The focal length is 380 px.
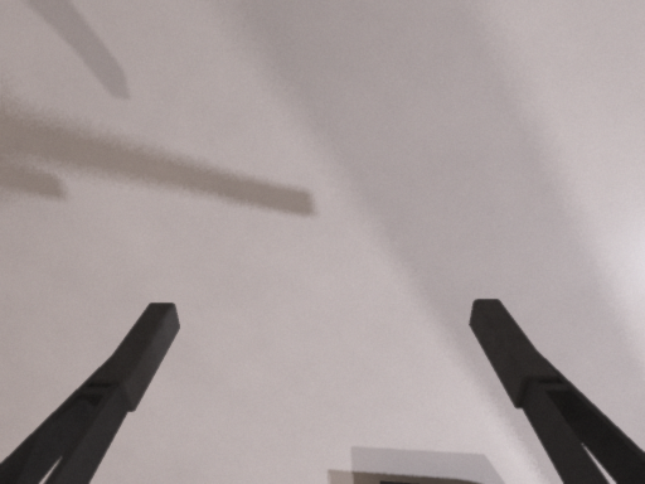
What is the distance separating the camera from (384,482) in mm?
186

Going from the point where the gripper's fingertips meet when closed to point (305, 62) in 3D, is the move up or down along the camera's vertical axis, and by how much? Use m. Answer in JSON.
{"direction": "up", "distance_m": 0.087}

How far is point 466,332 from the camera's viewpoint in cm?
16.1

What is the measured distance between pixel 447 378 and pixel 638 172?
0.354 feet

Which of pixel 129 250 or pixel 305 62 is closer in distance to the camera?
pixel 305 62

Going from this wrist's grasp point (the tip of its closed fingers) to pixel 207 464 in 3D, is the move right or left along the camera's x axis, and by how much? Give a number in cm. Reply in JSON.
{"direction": "left", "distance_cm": 6.3}

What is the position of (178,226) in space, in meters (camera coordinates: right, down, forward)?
(-0.065, -0.007, 0.170)

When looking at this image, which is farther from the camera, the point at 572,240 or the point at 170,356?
the point at 170,356

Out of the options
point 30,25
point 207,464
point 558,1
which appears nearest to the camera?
point 558,1

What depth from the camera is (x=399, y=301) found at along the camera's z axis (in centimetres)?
16.2

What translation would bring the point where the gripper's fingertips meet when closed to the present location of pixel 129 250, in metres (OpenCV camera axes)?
(-0.091, -0.016, 0.075)

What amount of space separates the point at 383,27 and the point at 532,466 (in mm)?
198

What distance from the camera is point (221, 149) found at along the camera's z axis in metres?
0.157

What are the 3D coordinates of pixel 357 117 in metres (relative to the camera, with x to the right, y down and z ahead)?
(0.013, -0.048, 0.145)

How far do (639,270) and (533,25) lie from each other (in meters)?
0.098

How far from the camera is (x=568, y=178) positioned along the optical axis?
0.455 ft

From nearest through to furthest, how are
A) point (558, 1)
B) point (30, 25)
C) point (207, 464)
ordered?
point (558, 1) < point (30, 25) < point (207, 464)

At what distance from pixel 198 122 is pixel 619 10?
6.05 inches

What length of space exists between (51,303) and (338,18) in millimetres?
191

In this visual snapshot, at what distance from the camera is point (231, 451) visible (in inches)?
7.85

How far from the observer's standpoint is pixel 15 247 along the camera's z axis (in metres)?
0.188

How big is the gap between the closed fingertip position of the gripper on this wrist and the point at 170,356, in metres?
0.122

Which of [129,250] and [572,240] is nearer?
[572,240]

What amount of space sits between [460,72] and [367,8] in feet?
0.133

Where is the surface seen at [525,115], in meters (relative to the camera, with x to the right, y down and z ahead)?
(0.073, -0.045, 0.135)

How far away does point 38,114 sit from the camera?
16.7 cm

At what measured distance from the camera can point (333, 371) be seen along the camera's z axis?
17.6 cm
